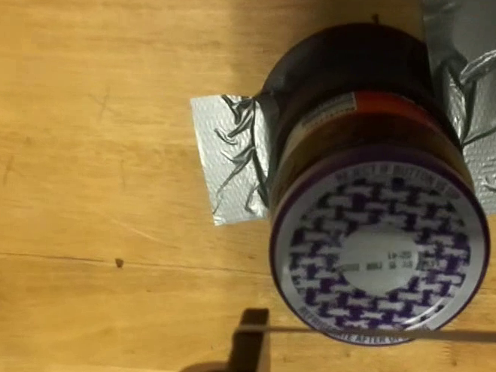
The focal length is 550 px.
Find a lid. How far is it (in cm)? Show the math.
Location: (379, 234)
Opposite edges: (270, 244), (488, 244)
Apparent span = 488 − 270 = 218 px
Physical span ≈ 6.2 cm
Distance = focal length × physical span / apparent span = 550 × 6.2 / 218 = 15.6 cm
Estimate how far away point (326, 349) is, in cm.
34.4
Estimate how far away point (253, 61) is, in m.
0.27
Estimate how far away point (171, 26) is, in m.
0.26
